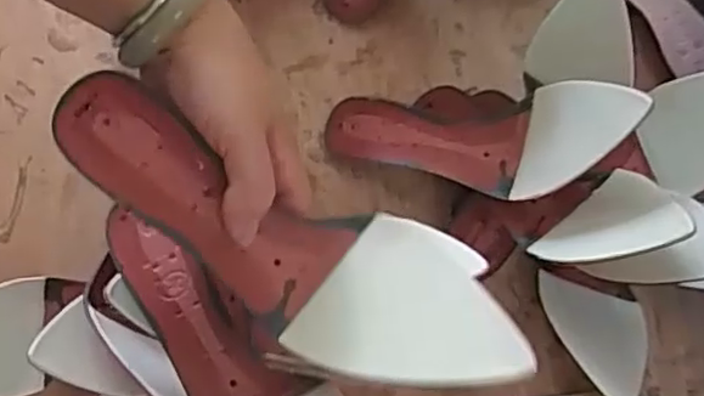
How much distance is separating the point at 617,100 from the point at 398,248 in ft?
0.642

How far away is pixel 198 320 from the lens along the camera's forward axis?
1.418 ft

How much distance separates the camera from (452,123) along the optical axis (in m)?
0.561

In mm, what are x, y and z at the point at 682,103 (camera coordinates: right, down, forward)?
(253, -72, 581)

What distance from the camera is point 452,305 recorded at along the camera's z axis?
35.0cm

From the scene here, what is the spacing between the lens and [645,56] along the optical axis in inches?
25.76

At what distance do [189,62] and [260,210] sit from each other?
3.03 inches

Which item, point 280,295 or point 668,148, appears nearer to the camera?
point 280,295

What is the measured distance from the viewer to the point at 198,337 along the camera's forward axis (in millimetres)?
434

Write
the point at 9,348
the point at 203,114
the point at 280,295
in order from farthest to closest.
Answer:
the point at 9,348
the point at 280,295
the point at 203,114

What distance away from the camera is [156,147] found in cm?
34.9

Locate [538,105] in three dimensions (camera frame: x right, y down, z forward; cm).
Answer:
(13.3, -6.7, 53.9)

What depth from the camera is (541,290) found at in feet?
1.904

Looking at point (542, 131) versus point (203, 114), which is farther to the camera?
point (542, 131)

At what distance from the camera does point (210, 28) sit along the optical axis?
0.340 metres

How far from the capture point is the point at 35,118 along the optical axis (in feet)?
1.888

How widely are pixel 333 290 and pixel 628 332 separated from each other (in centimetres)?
29.7

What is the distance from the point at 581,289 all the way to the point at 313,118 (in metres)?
0.255

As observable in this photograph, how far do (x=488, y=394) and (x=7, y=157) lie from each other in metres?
0.422

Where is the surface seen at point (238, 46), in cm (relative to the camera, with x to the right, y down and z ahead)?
(-5.3, -7.1, 34.3)

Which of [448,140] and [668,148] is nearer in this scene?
[448,140]

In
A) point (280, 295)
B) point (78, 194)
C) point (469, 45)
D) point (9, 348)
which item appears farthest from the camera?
point (469, 45)

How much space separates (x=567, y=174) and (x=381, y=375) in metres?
0.218
